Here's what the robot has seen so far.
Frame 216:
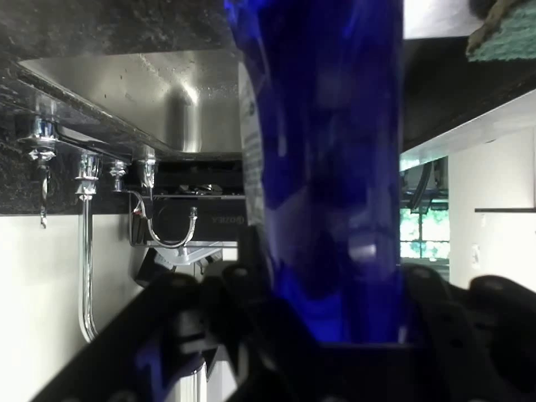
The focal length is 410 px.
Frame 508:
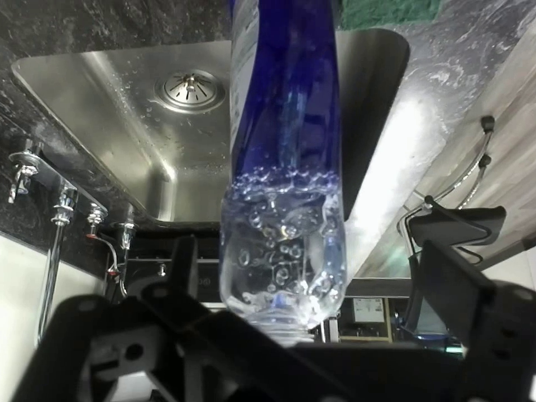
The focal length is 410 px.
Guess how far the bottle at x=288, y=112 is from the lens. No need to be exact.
209 millimeters
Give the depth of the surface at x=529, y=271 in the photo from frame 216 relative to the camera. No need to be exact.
3851 millimeters
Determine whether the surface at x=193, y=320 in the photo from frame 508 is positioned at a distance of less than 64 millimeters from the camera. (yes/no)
no
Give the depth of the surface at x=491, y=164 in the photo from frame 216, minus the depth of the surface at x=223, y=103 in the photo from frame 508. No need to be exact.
3690 millimeters
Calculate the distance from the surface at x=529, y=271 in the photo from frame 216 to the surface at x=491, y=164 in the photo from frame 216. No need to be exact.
1135 millimeters
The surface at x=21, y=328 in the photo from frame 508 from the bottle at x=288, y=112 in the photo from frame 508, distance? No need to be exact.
616 millimeters
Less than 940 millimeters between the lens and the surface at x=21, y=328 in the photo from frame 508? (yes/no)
yes
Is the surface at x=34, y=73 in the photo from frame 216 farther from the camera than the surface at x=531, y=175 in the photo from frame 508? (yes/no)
no
